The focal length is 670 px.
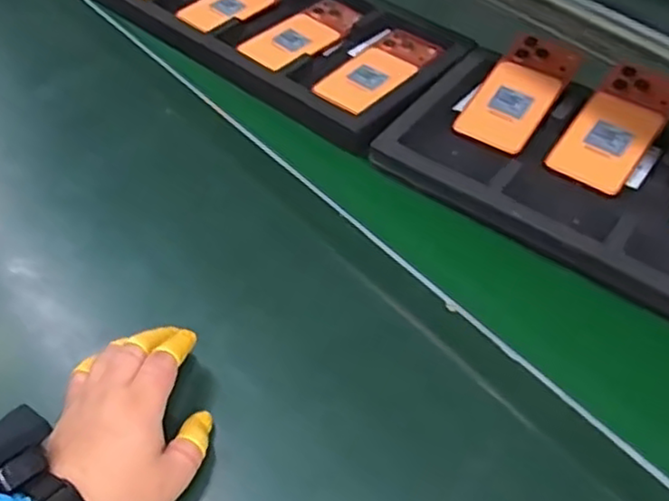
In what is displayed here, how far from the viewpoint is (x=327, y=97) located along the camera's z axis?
2.529ft

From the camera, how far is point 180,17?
0.865m

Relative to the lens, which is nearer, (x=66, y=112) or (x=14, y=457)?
(x=14, y=457)

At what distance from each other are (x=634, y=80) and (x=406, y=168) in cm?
27.3

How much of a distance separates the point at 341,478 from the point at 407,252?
309 mm

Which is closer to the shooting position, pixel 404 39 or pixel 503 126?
pixel 503 126

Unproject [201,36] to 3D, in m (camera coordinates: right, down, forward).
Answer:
(-0.165, -0.261, 0.828)

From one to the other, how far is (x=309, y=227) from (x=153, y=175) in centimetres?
17.4

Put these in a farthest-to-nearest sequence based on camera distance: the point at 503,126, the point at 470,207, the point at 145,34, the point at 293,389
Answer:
the point at 145,34
the point at 503,126
the point at 470,207
the point at 293,389

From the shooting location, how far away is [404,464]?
511 mm

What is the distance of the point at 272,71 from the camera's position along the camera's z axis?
2.570 feet

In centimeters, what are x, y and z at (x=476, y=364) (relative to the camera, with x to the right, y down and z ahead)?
(12.6, 10.4, 61.3)

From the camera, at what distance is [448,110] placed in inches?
29.52

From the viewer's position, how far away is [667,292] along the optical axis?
1.976 ft

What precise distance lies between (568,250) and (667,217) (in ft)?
0.373

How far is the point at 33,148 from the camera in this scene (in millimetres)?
717

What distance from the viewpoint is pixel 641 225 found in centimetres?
64.3

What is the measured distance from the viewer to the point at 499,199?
0.646 meters

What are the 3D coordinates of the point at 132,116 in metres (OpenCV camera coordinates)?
(-0.227, -0.149, 0.743)

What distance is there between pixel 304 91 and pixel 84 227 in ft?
0.946

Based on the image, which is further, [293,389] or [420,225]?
[420,225]

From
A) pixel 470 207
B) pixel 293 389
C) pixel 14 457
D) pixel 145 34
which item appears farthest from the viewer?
pixel 145 34

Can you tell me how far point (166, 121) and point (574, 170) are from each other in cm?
42.9
